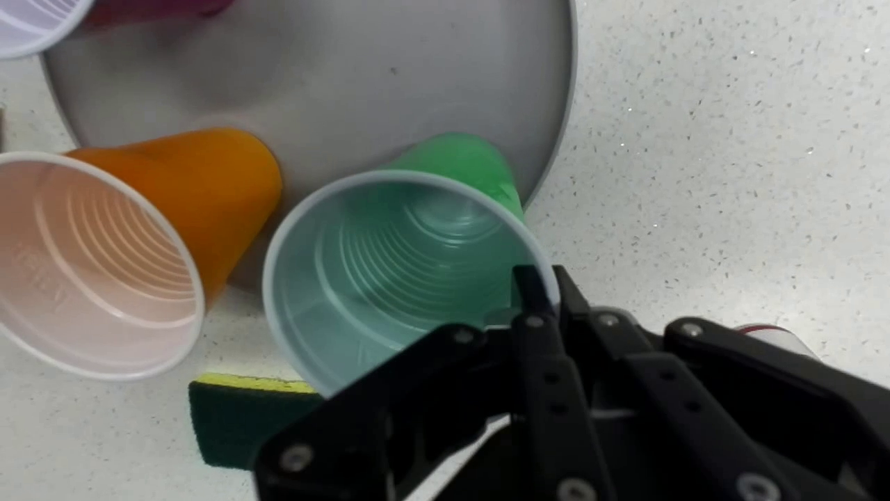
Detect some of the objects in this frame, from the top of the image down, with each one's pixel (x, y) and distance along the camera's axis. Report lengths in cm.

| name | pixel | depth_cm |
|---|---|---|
| gray round tray | [338, 88] | 26.3 |
| orange plastic cup | [113, 261] | 22.6 |

